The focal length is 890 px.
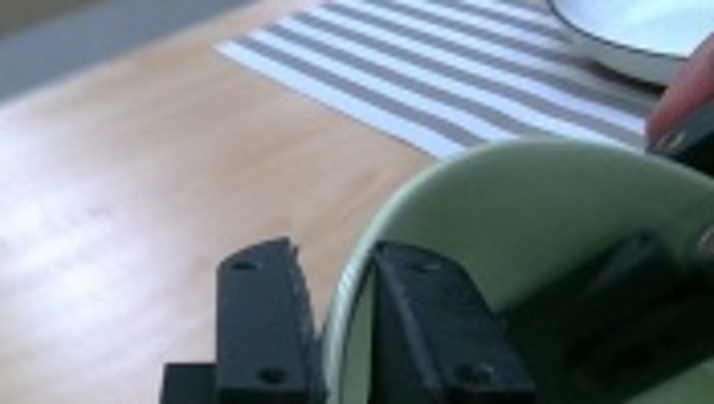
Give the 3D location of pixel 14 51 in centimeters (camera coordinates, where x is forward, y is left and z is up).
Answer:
(163.7, 64.9, 28.6)

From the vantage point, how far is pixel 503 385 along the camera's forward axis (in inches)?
3.04

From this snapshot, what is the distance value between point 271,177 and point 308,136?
0.04m

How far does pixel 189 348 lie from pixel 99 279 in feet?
0.22

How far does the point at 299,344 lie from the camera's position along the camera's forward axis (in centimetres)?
8.7

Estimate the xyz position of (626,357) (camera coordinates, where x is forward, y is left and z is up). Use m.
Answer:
(0.152, -0.044, -0.026)

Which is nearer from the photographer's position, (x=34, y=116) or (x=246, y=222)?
(x=246, y=222)

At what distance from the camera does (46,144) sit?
1.572 ft

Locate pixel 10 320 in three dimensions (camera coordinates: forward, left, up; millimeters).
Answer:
(348, 142, -48)

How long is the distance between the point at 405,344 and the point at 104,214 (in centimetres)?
34.5

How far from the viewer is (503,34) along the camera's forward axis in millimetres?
520

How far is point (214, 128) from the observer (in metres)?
0.47

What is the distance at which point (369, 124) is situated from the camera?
0.45 meters

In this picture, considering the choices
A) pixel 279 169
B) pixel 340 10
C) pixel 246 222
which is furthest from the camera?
pixel 340 10

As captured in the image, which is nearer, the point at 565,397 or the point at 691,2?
the point at 565,397

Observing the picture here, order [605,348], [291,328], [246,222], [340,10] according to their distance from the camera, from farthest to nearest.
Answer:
[340,10] → [246,222] → [605,348] → [291,328]

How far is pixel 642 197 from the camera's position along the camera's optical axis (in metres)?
0.16

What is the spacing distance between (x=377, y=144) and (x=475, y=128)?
0.05 m

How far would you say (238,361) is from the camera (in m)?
0.08

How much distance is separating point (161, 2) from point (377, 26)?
3.962 feet

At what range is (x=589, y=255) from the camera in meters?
0.17

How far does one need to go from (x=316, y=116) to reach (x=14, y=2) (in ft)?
4.03

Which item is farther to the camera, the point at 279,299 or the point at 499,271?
the point at 499,271
